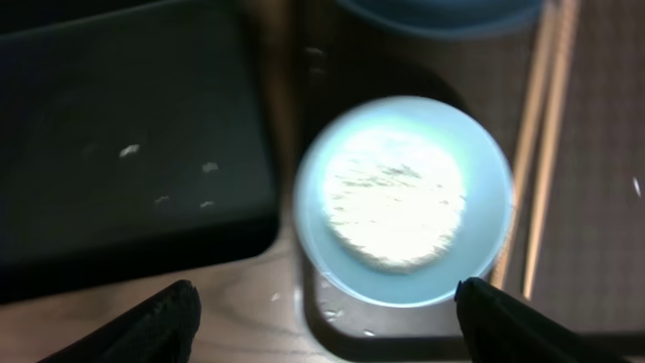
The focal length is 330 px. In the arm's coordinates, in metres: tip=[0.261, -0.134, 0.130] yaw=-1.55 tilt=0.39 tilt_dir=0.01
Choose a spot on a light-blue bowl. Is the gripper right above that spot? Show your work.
Light-blue bowl: at (419, 115)
Where the gripper would land: (322, 220)
Error right in the picture: about 0.057 m
Error up in the picture: about 0.067 m
Picture right, in the arm's axes = (cos(yaw), sin(yaw)) = (cos(-1.55), sin(-1.55)) = (0.021, -1.000)
Picture up, in the arm's axes = (-sin(yaw), cos(yaw)) = (1.000, 0.021)
Move = error right * picture right + error up * picture up = 0.057 * (0.021, -1.000) + 0.067 * (1.000, 0.021) = (0.068, -0.056) m
Target = tip + move = (0.261, -0.134) + (0.068, -0.056) = (0.329, -0.190) m
Distance to move = sqrt(0.068^2 + (-0.056)^2) = 0.088 m
Lined up (within 0.02 m)? 0.088 >= 0.02, so no
